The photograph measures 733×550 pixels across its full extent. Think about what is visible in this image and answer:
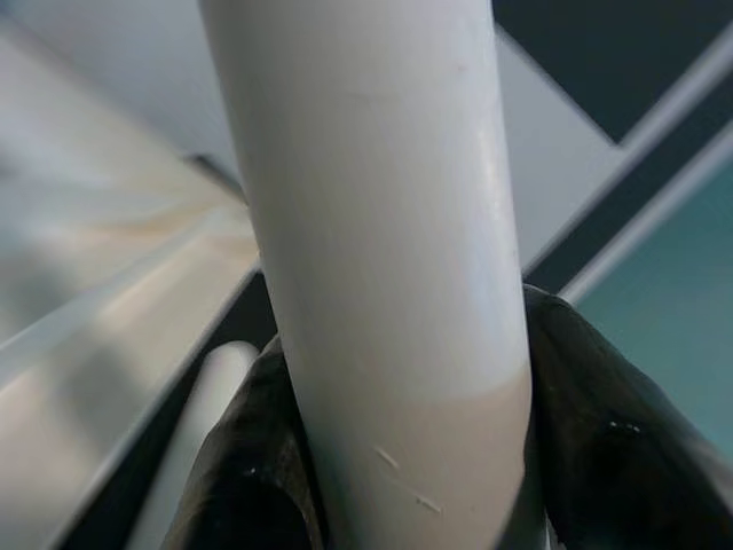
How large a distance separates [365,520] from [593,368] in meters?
0.036

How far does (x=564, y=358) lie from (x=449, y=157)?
0.031 metres

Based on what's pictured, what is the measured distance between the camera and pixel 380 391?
0.058 meters

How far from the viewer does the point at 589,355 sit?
0.061 meters

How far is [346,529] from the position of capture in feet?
0.212

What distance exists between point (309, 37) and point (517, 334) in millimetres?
45

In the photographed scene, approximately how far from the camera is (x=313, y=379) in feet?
0.200

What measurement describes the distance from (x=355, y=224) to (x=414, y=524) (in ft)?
0.131

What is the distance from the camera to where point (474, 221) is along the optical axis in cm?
5.8

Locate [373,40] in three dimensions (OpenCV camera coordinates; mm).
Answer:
(1, -26, 52)

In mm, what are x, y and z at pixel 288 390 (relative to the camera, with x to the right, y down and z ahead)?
(-12, 17, 66)

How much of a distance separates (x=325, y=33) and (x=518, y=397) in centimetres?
5.2

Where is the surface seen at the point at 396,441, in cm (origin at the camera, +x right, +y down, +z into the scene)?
(0.3, 2.2, 5.8)

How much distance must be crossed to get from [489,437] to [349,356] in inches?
0.83

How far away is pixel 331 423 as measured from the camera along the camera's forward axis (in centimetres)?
6.1

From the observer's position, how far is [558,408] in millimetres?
60

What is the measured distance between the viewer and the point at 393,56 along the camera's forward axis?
2.09 inches

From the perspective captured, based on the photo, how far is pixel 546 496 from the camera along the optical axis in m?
0.064
